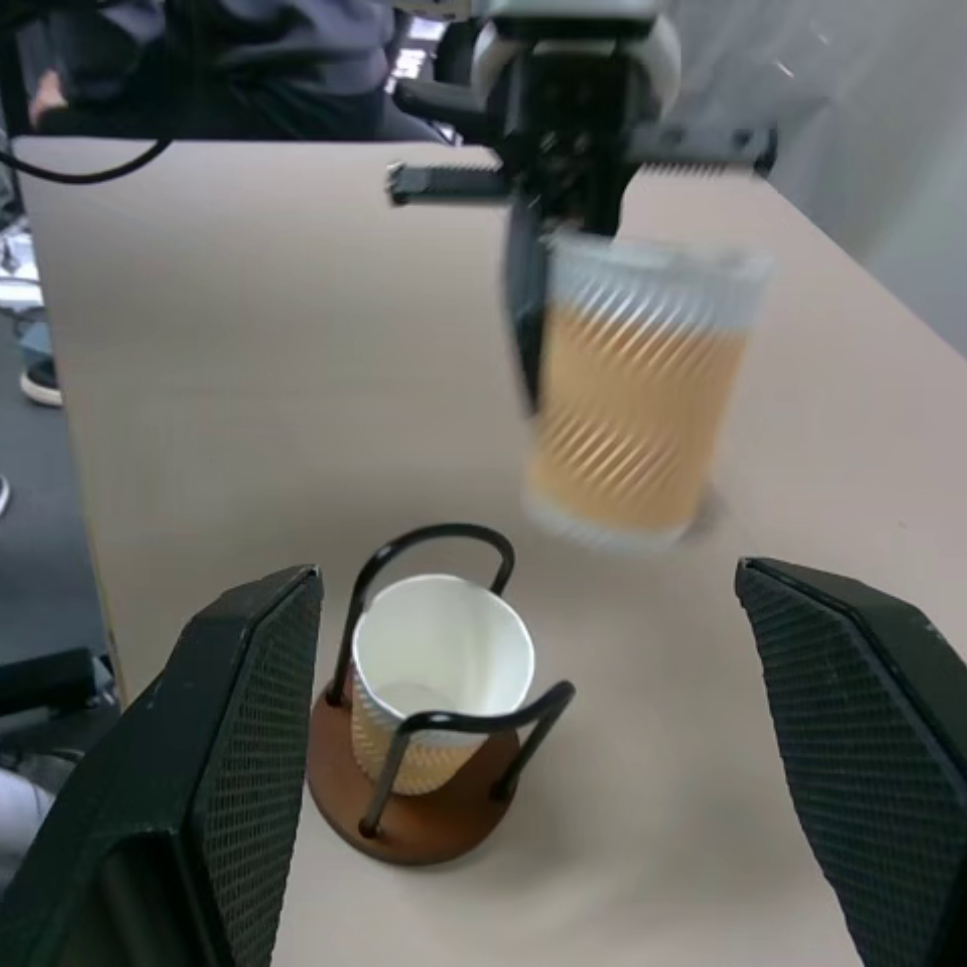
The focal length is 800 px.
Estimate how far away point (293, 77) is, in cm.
104.5
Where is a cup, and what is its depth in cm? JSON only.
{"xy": [635, 393], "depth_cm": 23.9}
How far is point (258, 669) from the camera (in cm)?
7.6
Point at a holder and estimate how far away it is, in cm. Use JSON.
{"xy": [418, 796], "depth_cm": 34.4}
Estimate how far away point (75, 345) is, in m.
0.496
